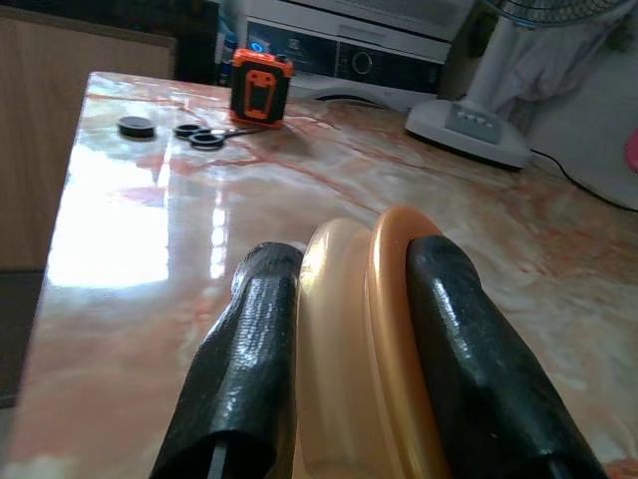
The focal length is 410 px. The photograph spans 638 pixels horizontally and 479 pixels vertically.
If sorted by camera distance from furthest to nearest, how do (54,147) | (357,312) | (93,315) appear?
(54,147)
(93,315)
(357,312)

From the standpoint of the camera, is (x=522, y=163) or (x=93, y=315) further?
(x=522, y=163)

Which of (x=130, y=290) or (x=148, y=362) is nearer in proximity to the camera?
(x=148, y=362)

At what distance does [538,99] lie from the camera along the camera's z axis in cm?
91.1

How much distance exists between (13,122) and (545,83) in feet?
3.931

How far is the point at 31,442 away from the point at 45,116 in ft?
3.204

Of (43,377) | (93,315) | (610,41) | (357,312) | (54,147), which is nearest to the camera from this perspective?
(357,312)

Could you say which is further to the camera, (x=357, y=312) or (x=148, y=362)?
(x=148, y=362)

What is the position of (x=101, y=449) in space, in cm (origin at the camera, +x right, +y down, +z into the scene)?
(-10.0, 9.4, 17.9)

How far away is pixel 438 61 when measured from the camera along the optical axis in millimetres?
1046

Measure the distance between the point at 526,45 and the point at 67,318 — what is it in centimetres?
99.6

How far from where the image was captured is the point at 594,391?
0.287 meters

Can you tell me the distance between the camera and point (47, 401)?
191mm

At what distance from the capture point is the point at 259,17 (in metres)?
0.861

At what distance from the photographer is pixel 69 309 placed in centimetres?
23.6

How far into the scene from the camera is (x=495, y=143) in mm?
696

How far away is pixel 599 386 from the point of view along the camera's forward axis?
293mm

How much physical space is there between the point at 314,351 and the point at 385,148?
23.35 inches

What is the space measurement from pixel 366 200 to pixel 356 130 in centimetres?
26.6

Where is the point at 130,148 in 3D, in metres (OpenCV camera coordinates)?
(-0.209, -0.098, 0.430)

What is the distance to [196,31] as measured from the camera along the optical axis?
3.007 ft

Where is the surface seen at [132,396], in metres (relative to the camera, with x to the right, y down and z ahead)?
(-0.097, 0.079, 0.202)

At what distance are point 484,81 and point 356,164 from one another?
0.409m
